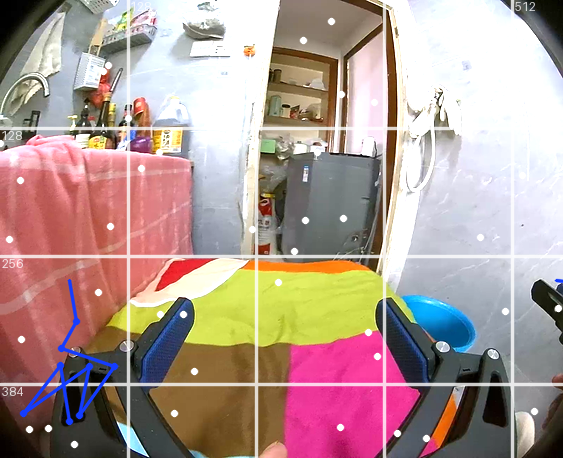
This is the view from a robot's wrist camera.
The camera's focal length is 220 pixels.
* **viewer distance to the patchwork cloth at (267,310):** 336 millimeters
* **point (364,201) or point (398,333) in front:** point (398,333)
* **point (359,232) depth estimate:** 1376 millimeters
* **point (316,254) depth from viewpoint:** 1366 millimeters
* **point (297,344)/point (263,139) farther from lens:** point (263,139)
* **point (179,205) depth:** 581 millimeters
